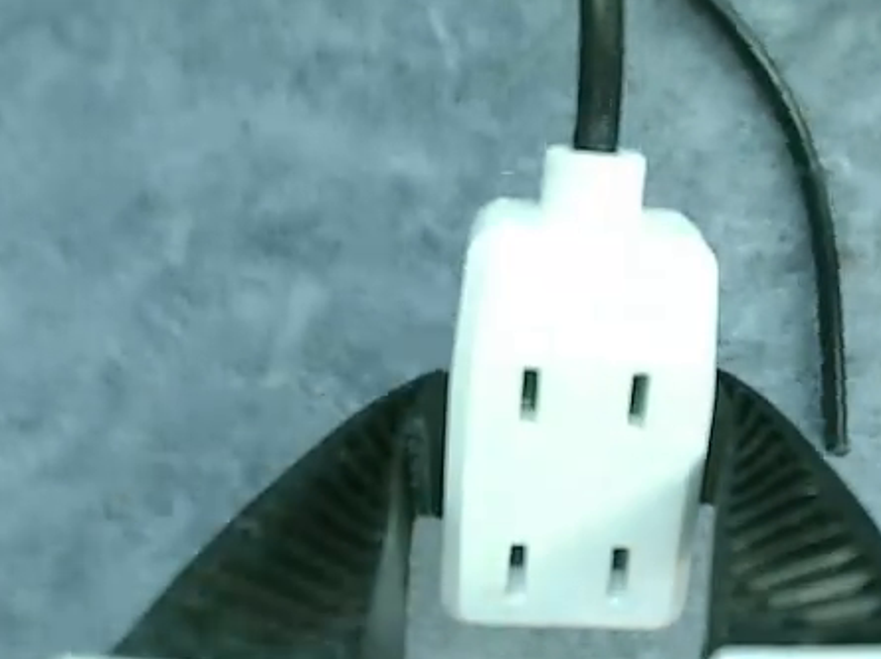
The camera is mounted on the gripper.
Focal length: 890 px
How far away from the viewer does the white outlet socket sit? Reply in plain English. The distance from the camera to the white outlet socket comes out to 10.6 centimeters.
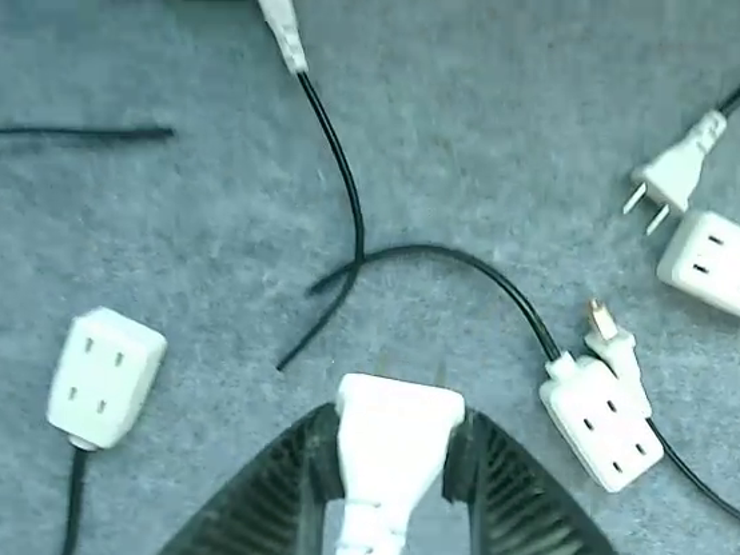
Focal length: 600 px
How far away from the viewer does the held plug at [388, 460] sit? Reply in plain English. The distance from the camera to the held plug at [388, 460] comes out to 11.4 centimeters.
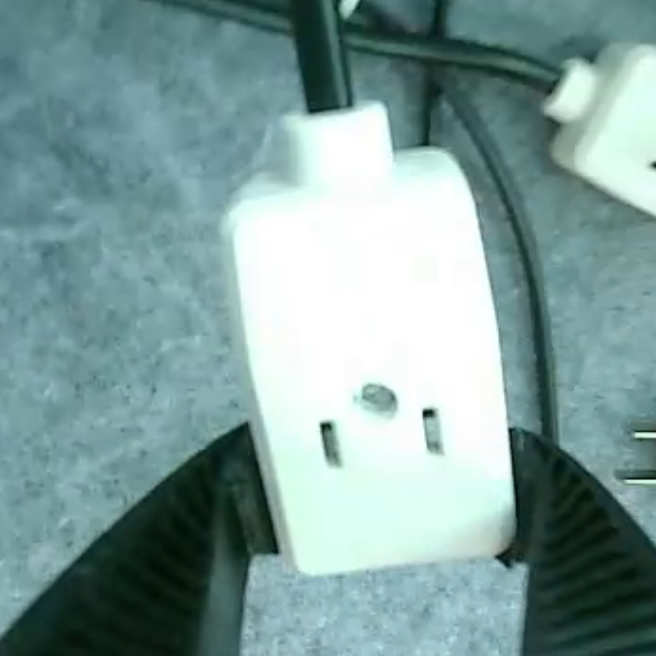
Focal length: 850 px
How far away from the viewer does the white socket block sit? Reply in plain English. The distance from the camera to the white socket block comes out to 10.3 centimeters.
